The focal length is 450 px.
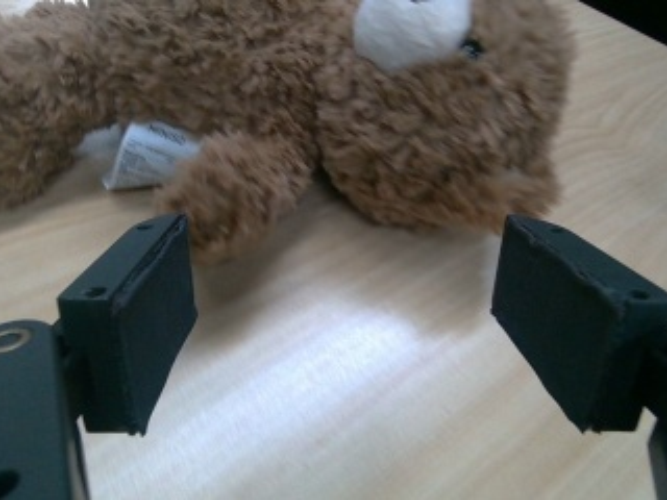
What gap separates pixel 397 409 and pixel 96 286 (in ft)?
0.481

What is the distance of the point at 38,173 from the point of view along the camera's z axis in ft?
0.726

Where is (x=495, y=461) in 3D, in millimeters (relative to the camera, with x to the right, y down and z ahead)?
(64, 84, 181)

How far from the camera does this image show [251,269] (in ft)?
0.730

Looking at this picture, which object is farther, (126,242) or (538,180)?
(538,180)

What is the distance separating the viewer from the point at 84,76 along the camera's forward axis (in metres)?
0.202

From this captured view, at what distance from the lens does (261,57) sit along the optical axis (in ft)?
0.660

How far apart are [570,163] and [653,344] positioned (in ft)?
0.881

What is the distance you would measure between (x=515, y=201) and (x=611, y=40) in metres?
0.356

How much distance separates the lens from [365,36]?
0.627 ft

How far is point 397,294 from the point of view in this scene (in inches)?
8.87

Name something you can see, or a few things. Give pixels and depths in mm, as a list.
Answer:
- white label (140, 155): 217 mm

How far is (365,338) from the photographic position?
0.682ft

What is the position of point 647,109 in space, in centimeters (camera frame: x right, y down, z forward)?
(24.8, -11.2, 36.5)

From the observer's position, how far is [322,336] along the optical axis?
0.674ft

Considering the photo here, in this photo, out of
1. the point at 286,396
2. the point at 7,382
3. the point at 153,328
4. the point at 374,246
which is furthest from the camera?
the point at 374,246

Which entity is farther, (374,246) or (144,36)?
(374,246)

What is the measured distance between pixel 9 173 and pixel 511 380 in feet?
0.828
